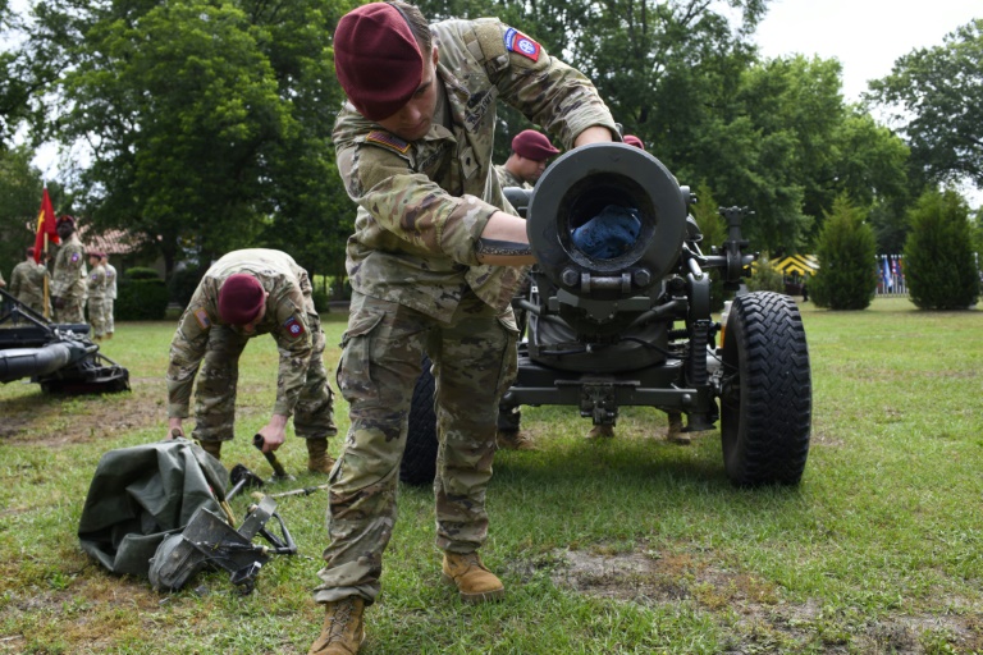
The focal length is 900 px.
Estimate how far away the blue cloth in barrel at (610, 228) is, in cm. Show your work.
Edge pixels: (571, 231), (640, 231)
Real span ≈ 17.5 cm
Span in pixels = 640 - 571 = 69 px
Distance from the camera = focal length × real span / span in pixels = 900 × 17.5 / 69 = 228.3 cm
